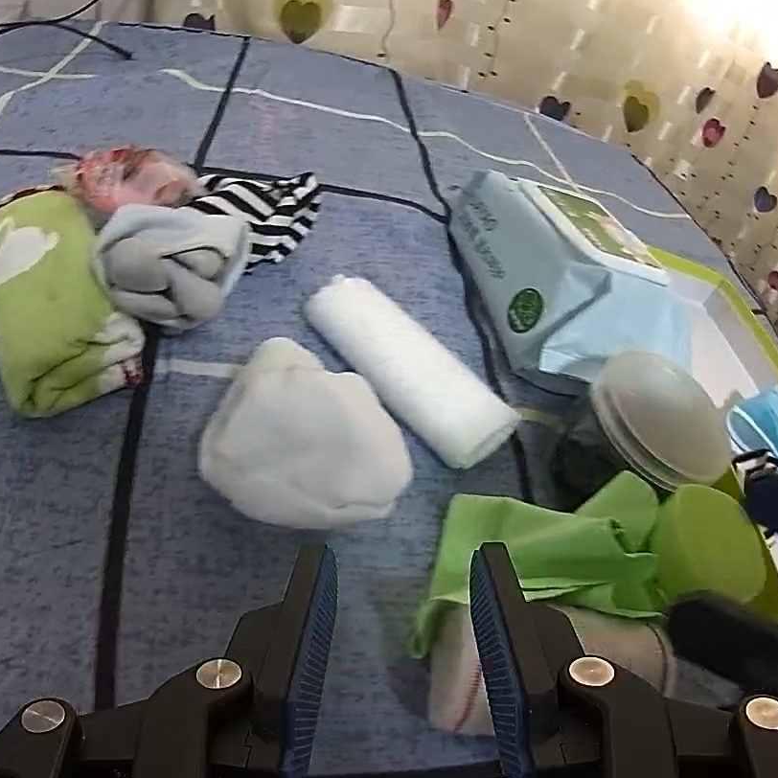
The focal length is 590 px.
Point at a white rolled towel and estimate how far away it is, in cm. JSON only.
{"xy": [412, 368], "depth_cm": 24.9}
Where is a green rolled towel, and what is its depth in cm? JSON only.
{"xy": [48, 306], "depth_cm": 19.0}
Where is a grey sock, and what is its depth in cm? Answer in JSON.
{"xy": [172, 267], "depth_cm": 19.2}
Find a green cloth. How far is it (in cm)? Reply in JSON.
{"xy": [546, 545], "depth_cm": 17.7}
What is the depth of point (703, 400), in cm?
24.5
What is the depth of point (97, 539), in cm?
17.4
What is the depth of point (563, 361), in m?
0.267
